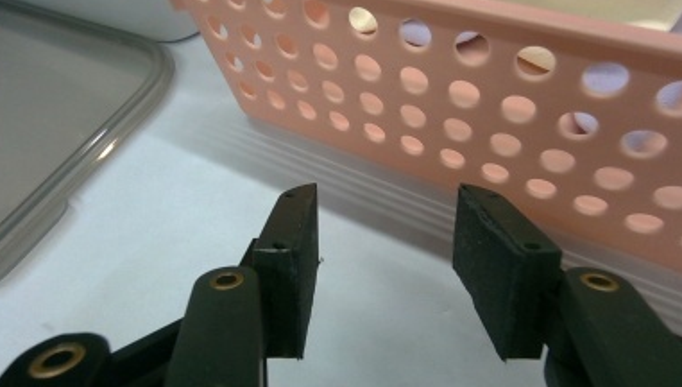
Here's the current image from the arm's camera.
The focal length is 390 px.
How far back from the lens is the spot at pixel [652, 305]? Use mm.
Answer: ~121 mm
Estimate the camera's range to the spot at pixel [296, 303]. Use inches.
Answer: ~2.9 in
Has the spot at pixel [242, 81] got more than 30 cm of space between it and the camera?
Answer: No
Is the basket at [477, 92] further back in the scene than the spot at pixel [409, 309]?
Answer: No
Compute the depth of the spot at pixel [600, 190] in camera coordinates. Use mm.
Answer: ~110 mm
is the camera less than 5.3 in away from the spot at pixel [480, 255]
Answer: Yes
